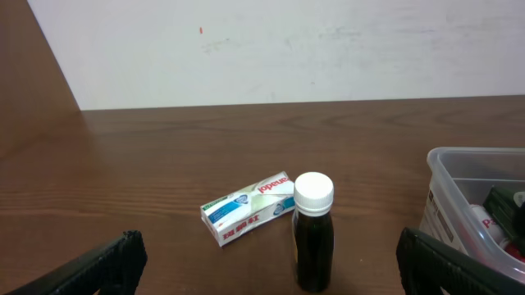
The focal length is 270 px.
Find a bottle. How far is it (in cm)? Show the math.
Pixel: (312, 228)
Edges: (293, 232), (333, 231)
Apparent span = sqrt((333 - 293)**2 + (232 - 231)**2) = 40 px
Actual span ~ 3.1 cm
Depth = focal length * actual span / apparent span = 270 * 3.1 / 40 = 20.9 cm
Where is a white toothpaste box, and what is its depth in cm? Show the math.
Pixel: (239, 211)
Edges: (242, 189), (259, 225)
Apparent span = sqrt((259 - 242)**2 + (225 - 189)**2) = 40 px
Actual span ~ 4.5 cm
Depth = focal length * actual span / apparent span = 270 * 4.5 / 40 = 30.4 cm
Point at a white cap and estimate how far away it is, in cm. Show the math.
Pixel: (314, 184)
Edges: (313, 172), (313, 215)
Apparent span = 215 - 172 = 43 px
Actual span ~ 3.3 cm
Depth = focal length * actual span / apparent span = 270 * 3.3 / 43 = 20.7 cm
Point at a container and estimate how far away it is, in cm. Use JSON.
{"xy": [471, 169], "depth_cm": 24.8}
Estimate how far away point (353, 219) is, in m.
0.309
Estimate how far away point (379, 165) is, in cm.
39.5
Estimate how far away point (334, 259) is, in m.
0.268
